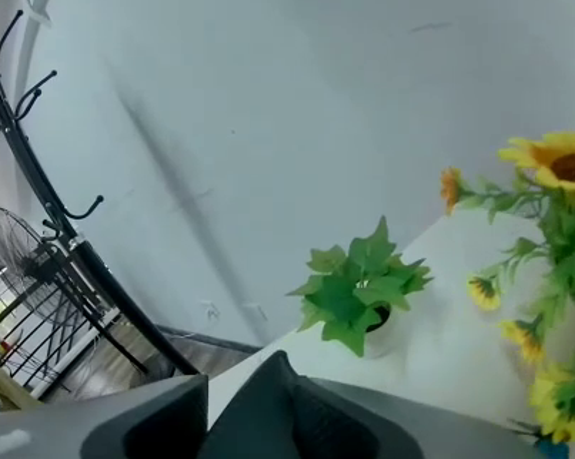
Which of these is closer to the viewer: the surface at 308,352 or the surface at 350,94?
Of the two, the surface at 308,352 and the surface at 350,94, the one nearest the camera is the surface at 308,352.
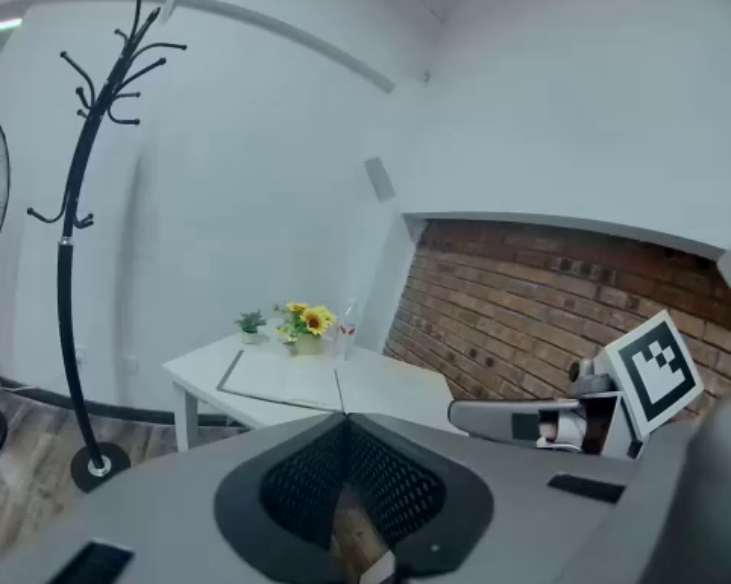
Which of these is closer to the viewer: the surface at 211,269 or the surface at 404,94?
Of the two, the surface at 211,269 and the surface at 404,94, the one nearest the camera is the surface at 211,269.
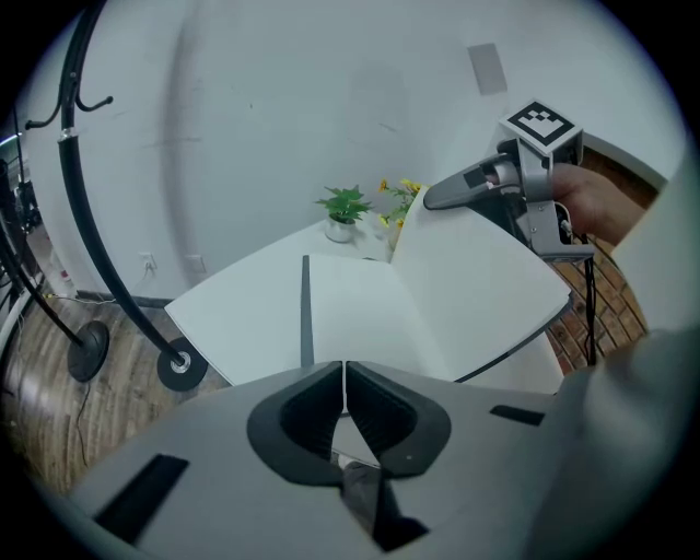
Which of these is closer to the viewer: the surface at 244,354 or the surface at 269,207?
Of the two, the surface at 244,354 and the surface at 269,207, the one nearest the camera is the surface at 244,354.
